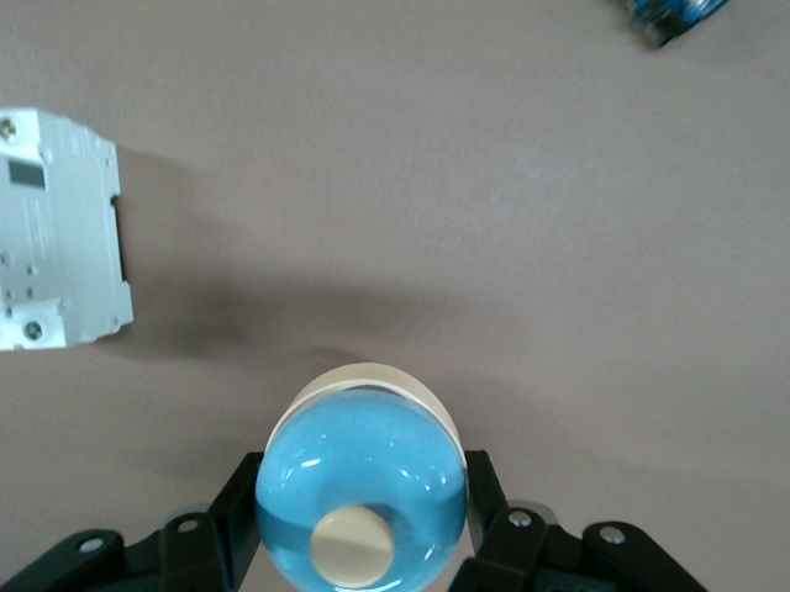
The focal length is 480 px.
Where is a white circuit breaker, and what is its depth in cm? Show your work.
Pixel: (64, 286)
Edge pixels: (66, 119), (66, 345)
Size in the image = 345 - 119 = 226 px
Real size ≈ 7.7 cm
Distance from the camera = focal length × real size / size in the image = 480 × 7.7 / 226 = 16.4 cm
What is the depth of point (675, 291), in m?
0.196
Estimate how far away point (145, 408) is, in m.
0.201
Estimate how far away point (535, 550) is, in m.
0.101
